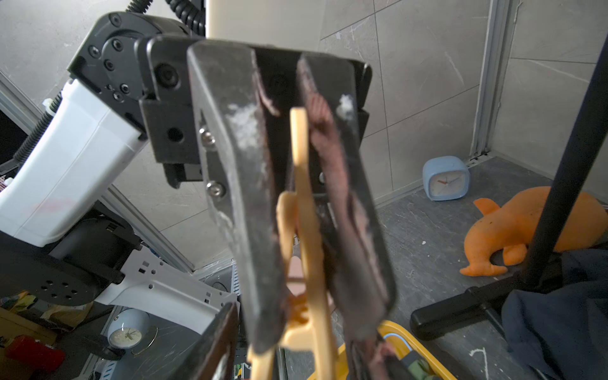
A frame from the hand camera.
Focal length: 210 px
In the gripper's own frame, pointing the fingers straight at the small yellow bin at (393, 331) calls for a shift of 158 mm right and 250 mm down.
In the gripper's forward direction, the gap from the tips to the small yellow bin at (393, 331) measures 147 mm.
